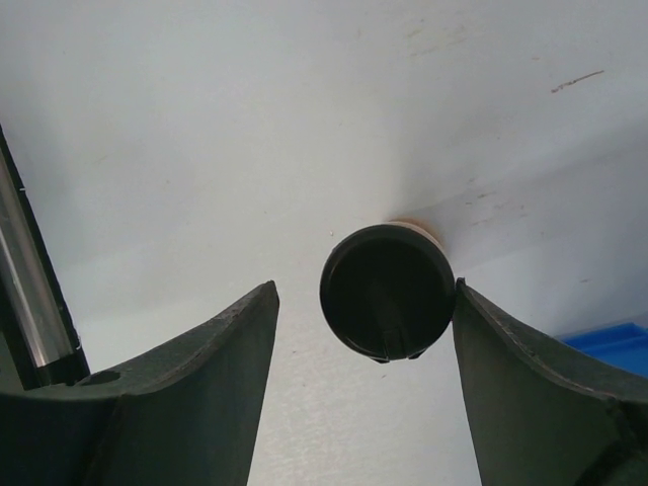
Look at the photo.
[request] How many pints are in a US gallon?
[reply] There are 8 pints in a US gallon.
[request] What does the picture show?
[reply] Two dark gripper fingers are on either side of a round black-topped object on a scuffed white surface, with a blue object at the right edge and a dark-edged metallic object at the left.
[request] What's nearer the camera in this picture, pixel (234, 69) or pixel (262, 316)?
[reply] Pixel (262, 316)
[request] Between the table at (188, 132) and the point at (387, 304), what's closest to the camera?
[reply] The point at (387, 304)
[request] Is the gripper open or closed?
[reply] The gripper is open, with a wide gap between its fingers.
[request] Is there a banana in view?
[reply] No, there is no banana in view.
